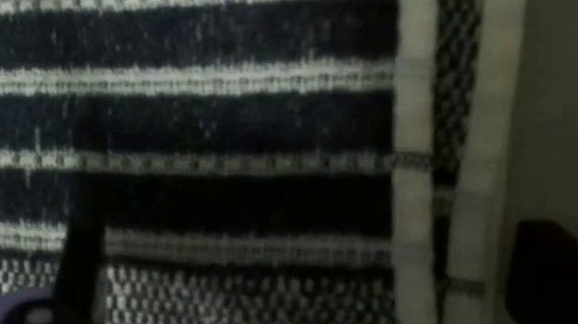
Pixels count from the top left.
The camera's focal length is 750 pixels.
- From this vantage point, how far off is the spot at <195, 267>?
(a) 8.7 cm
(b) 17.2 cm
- (b)
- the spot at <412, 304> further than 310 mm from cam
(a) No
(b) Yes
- (a)
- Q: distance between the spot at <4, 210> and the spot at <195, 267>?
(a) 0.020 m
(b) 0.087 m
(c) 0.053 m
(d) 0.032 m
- (c)
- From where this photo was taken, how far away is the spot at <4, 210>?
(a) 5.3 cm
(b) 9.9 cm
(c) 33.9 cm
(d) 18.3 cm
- (d)
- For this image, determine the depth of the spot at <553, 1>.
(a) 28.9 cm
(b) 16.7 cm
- (b)
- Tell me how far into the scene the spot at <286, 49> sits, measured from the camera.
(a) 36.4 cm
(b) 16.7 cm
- (b)
